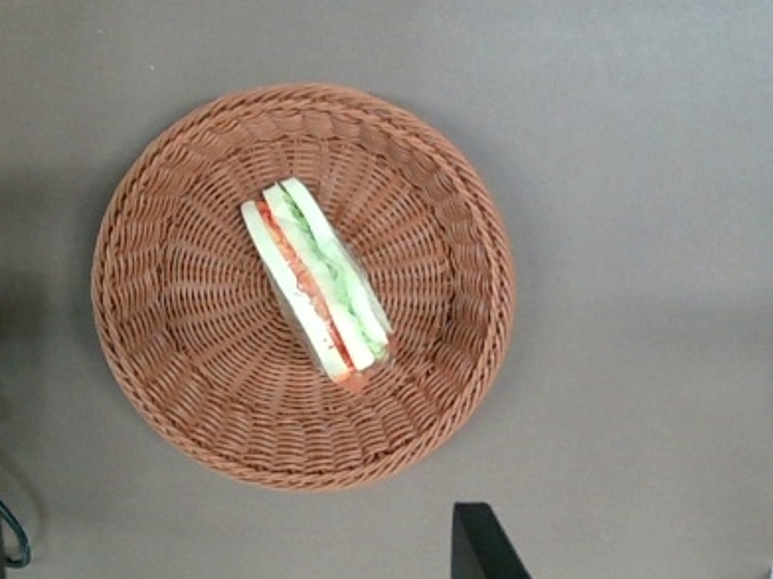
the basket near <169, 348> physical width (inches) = 11.5
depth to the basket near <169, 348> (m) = 0.578
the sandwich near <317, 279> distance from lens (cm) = 48.9
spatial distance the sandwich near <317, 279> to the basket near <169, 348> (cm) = 15.5
